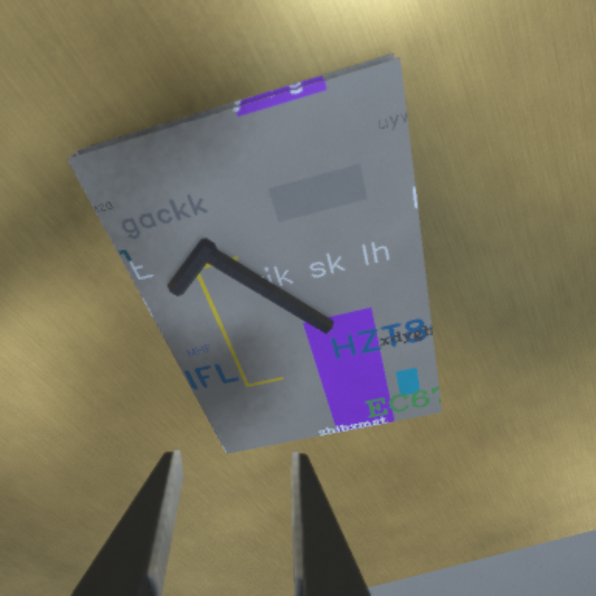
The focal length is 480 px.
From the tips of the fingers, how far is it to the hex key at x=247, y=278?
81mm
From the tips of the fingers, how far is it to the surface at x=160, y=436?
155mm
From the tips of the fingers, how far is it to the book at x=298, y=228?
93mm
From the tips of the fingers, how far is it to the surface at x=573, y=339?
189mm
